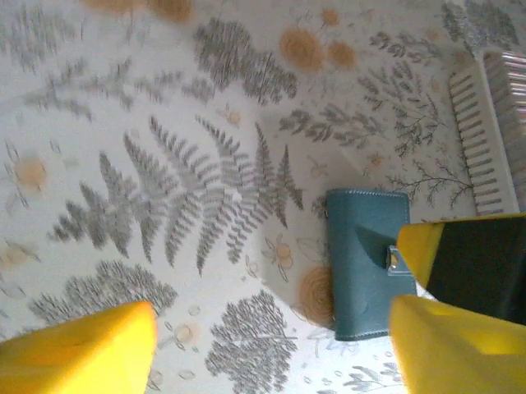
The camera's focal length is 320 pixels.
<question>how much further forward from the gripper tips to the holder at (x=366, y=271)
Options: 70 millimeters | 110 millimeters</question>
<answer>110 millimeters</answer>
<question>Exercise: find the lateral displacement from the fingertips to the white tray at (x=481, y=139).
Options: right 206 millimeters | left 206 millimeters</question>
<answer>right 206 millimeters</answer>
<question>How far does the hand have to reach forward to get level with the white tray?
Options: 703 millimeters | 233 millimeters | 1220 millimeters | 405 millimeters</question>
<answer>233 millimeters</answer>
<question>Looking at this frame, should the TCP go left to align with the holder?
Options: No | Yes</question>
<answer>No</answer>
